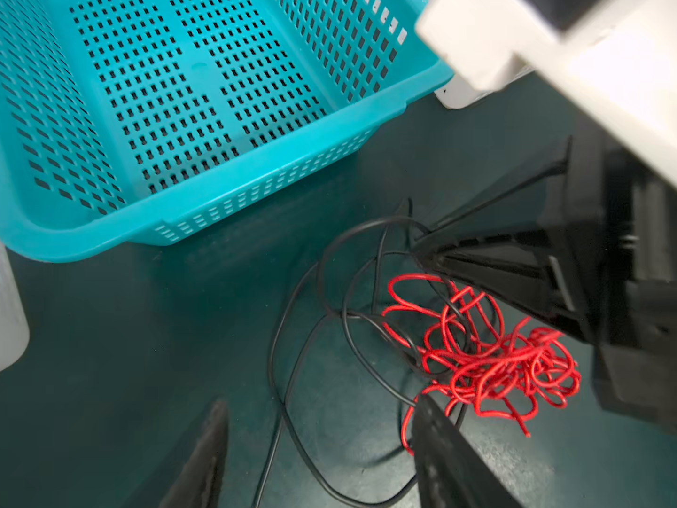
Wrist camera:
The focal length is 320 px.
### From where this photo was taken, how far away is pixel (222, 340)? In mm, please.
221 mm

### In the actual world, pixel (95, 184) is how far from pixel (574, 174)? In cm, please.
25.4 cm

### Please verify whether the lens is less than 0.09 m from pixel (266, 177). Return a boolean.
false

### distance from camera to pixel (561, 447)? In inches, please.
9.3 in

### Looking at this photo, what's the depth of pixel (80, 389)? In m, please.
0.199 m

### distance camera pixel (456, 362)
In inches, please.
9.2 in

